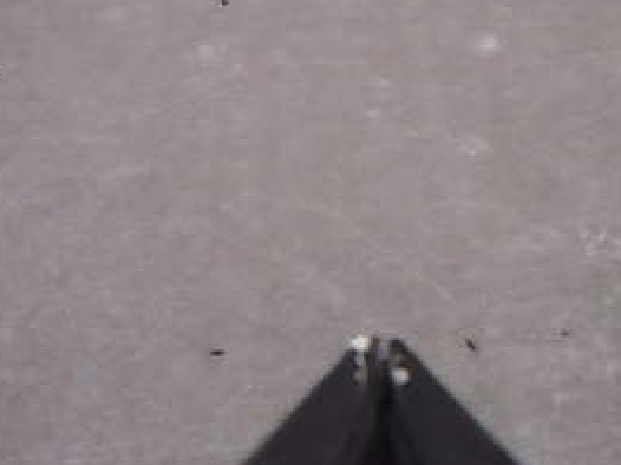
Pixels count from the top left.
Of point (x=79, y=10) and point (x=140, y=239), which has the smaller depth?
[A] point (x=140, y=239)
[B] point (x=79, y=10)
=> A
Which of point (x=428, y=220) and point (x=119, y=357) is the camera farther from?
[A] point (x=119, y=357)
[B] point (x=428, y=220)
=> B
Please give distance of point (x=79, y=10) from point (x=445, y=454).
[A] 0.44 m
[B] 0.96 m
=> A
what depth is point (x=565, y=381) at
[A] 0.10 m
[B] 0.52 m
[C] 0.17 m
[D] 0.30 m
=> D
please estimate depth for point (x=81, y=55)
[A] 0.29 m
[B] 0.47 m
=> B
